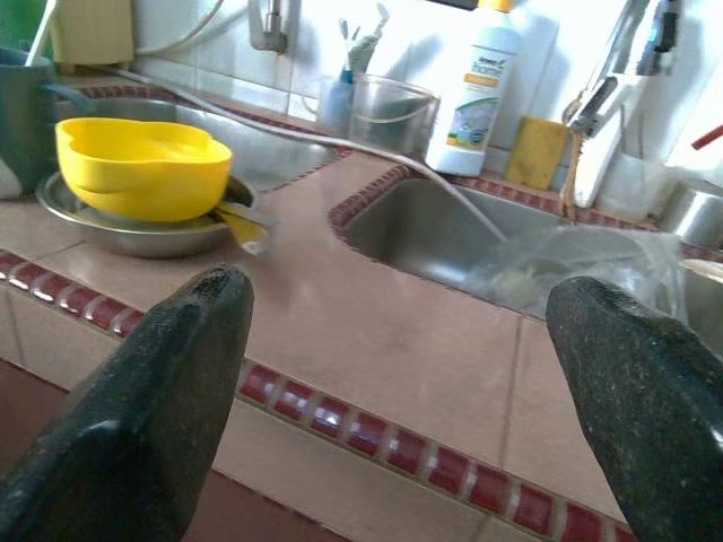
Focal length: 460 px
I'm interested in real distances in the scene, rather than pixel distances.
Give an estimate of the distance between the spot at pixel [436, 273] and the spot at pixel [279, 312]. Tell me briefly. Somewhere around 445 mm.
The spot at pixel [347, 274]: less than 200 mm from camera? nope
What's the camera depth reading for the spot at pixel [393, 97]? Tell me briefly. Around 607 mm.
